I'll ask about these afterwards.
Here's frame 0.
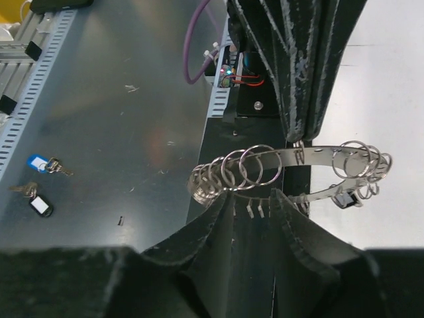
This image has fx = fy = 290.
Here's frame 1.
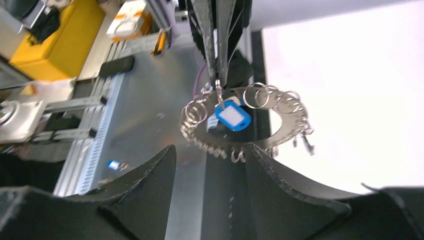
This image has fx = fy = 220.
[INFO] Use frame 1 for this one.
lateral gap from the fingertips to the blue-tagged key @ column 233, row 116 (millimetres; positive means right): +20
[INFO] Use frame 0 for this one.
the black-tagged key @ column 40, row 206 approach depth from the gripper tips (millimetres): 141
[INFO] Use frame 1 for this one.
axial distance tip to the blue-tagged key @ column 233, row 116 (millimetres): 47
